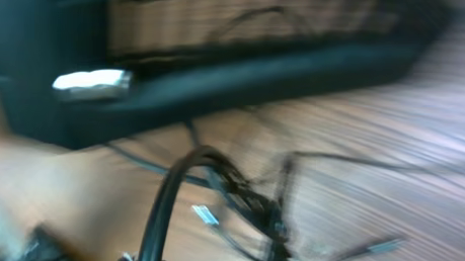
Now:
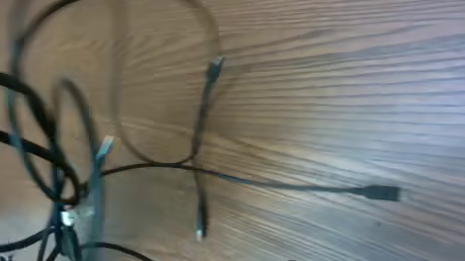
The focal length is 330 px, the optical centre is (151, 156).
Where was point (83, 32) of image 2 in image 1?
out of view
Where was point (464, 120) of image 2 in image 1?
out of view
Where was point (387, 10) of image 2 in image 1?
out of view
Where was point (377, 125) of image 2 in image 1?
out of view
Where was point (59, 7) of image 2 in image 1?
out of view
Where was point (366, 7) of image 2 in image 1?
out of view
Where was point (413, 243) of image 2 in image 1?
out of view
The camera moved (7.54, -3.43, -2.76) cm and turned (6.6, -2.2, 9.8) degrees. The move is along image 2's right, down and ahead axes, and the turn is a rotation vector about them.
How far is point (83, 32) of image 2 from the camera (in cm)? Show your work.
Same point in image 1: out of view, so can't triangulate
Depth ≈ 57.4 cm
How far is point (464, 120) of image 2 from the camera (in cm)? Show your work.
Same point in image 1: out of view, so can't triangulate
Depth ≈ 25.7 cm
